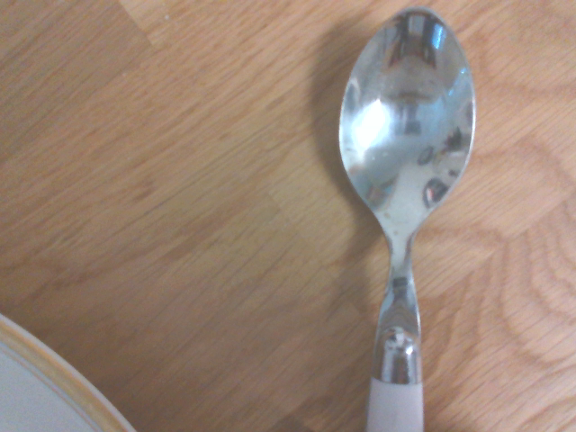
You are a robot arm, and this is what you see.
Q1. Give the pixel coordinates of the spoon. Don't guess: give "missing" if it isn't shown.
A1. 409,135

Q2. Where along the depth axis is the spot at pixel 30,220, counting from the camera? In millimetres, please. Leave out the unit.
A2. 144

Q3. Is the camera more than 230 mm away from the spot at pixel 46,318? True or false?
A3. False

